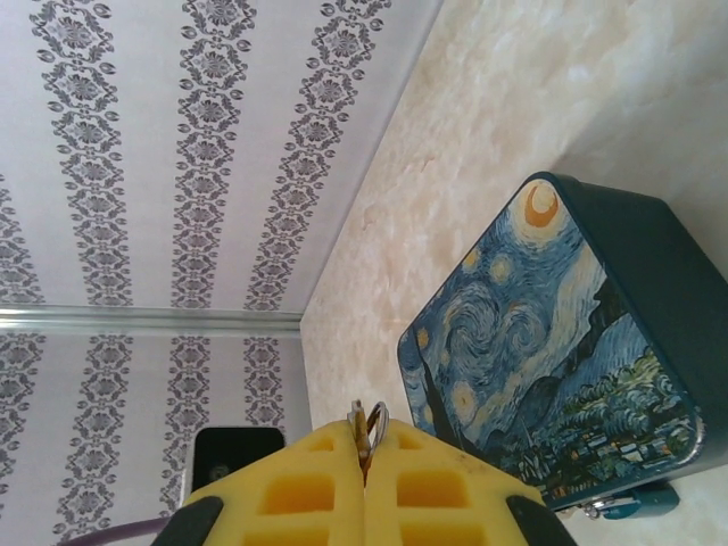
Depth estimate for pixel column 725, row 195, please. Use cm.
Roughly 19.8 centimeters
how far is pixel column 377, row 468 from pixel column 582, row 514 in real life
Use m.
Roughly 0.246 meters
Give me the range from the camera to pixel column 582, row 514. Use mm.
Roughly 255 millimeters
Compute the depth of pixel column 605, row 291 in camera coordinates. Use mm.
Roughly 166 millimeters
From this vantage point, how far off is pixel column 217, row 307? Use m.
Roughly 0.873 meters
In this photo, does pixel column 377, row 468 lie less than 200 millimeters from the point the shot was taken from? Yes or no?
Yes
